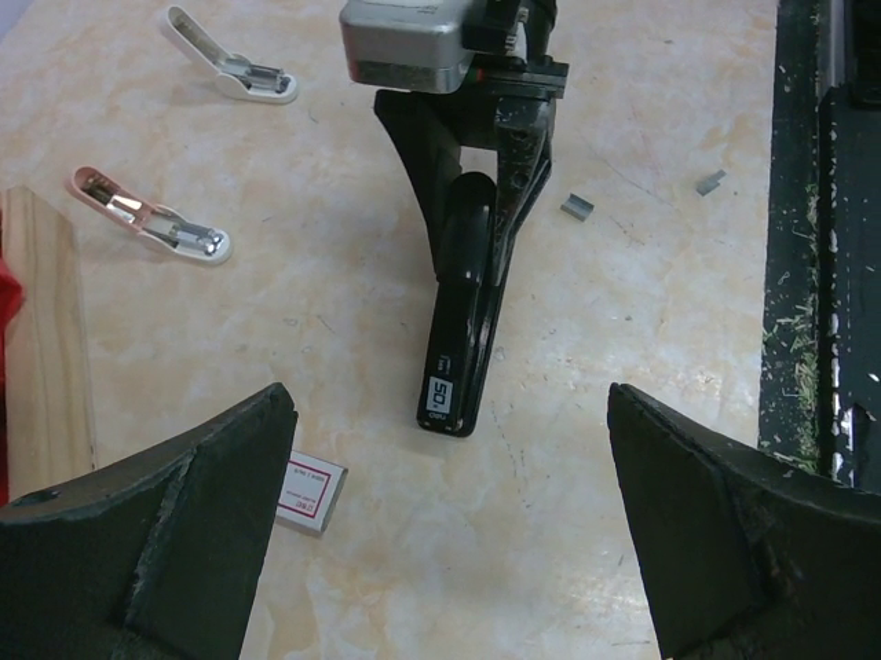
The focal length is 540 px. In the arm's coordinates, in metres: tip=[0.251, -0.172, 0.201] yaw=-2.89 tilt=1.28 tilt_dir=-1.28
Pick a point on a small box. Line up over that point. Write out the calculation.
Small box: pixel (313, 480)
Going straight down, the gripper lands at: (499, 487)
Offset right in the image ~ -0.110 m
Offset up in the image ~ 0.002 m
Image right, in the arm's axes = (cos(yaw), sin(yaw)) = (cos(-2.89), sin(-2.89)) = (-0.969, -0.249)
Image up, in the arm's axes = (-sin(yaw), cos(yaw)) = (0.249, -0.969)
Move = offset right * image right + offset up * image up = -0.110 * (-0.969, -0.249) + 0.002 * (0.249, -0.969) = (0.107, 0.025) m
New position = tip + move = (0.251, -0.172) + (0.107, 0.025) = (0.358, -0.147) m
Distance to move = sqrt(0.107**2 + 0.025**2) = 0.110 m
Lined up before moving (within 0.02 m)? 0.110 >= 0.02, so no
